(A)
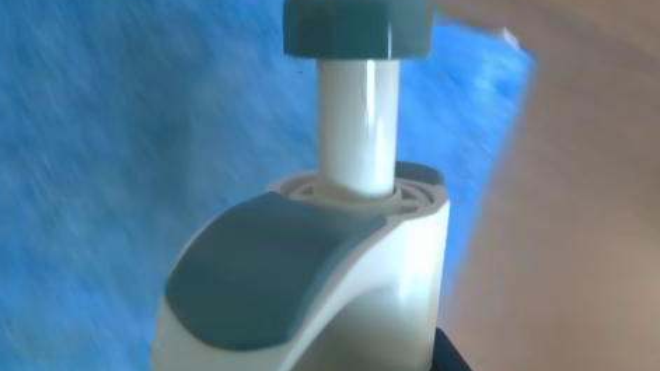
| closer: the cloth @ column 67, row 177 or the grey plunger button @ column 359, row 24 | grey plunger button |
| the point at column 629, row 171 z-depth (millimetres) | 304 |
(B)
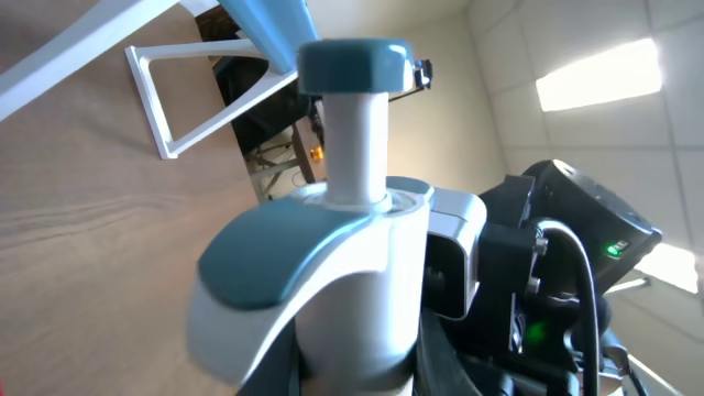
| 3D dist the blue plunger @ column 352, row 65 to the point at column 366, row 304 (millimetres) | 43 |
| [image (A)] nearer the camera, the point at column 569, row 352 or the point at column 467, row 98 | point at column 467, row 98 |
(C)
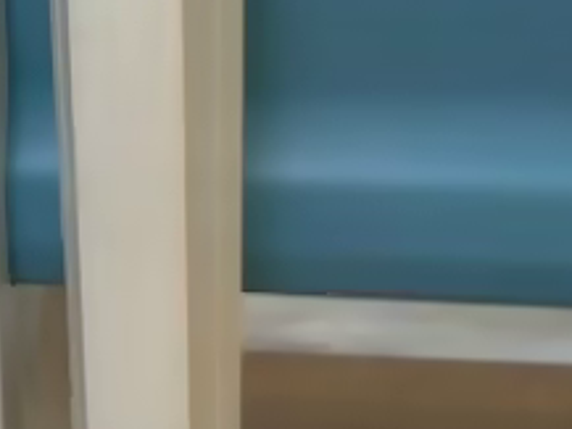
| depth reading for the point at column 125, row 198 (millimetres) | 106 |
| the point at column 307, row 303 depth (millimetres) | 489 |
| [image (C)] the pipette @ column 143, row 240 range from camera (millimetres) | 107 |
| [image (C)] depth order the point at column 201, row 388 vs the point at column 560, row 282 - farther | point at column 560, row 282 |
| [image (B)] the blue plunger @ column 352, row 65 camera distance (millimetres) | 59 |
